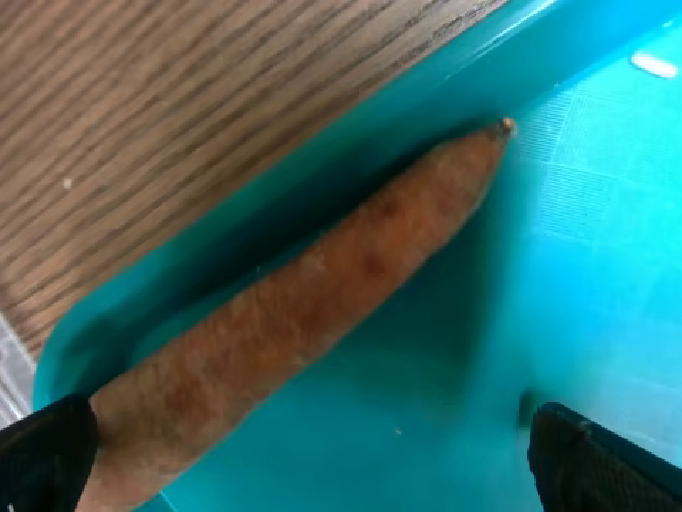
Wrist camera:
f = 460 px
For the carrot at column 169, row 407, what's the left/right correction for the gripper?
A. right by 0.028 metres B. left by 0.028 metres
B
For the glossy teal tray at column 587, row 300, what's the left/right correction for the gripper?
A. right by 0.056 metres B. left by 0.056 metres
A
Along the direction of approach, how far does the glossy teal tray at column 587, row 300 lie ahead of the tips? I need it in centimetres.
0.9 centimetres.
